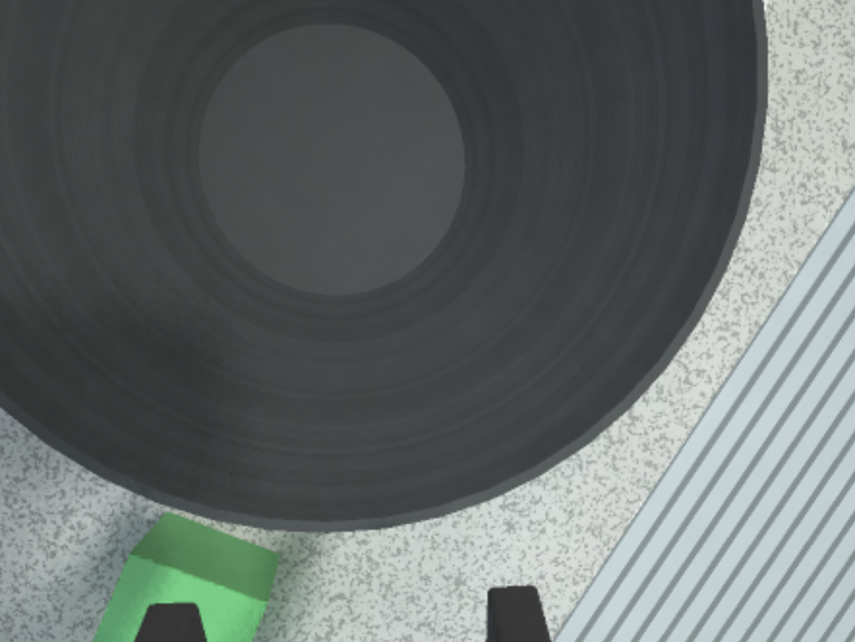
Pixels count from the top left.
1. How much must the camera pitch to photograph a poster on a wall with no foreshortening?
83°.
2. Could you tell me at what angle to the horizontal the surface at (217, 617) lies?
0°.
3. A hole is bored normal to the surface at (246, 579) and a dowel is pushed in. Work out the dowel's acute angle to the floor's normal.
90°.
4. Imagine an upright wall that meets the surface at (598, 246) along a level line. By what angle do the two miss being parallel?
36°.
